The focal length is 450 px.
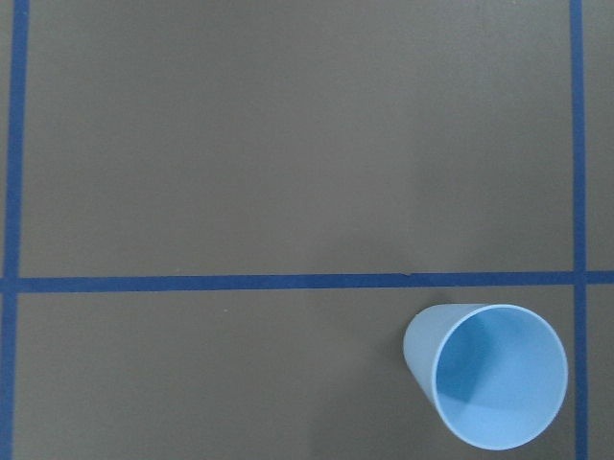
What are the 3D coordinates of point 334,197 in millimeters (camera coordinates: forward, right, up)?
(320, 20, 25)

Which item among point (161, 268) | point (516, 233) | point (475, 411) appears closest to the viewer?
point (475, 411)

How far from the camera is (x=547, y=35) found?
34.2cm

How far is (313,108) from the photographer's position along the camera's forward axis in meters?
0.321

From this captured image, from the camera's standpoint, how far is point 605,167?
34.3 cm

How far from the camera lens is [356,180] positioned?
1.058ft

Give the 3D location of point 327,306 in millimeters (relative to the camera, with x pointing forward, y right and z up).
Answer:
(318, 15, -53)

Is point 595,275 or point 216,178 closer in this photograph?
point 216,178

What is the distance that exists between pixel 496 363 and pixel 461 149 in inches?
6.06

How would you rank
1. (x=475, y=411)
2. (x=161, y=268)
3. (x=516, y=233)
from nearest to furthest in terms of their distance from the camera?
1. (x=475, y=411)
2. (x=161, y=268)
3. (x=516, y=233)

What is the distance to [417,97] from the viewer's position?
1.080 ft

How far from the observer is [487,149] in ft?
1.095

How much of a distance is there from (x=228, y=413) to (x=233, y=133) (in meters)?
0.195

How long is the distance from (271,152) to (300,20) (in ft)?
0.325

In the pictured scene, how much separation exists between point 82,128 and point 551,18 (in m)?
0.356

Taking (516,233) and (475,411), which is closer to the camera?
(475,411)

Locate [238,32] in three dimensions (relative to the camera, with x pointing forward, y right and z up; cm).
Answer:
(31.7, -4.9, 14.2)

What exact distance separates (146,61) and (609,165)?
354 millimetres

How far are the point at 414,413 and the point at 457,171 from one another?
0.591 feet

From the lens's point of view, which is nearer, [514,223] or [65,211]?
[65,211]

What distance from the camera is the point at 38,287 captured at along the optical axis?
0.297 metres

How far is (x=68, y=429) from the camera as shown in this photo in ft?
0.972

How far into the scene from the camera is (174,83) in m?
0.310
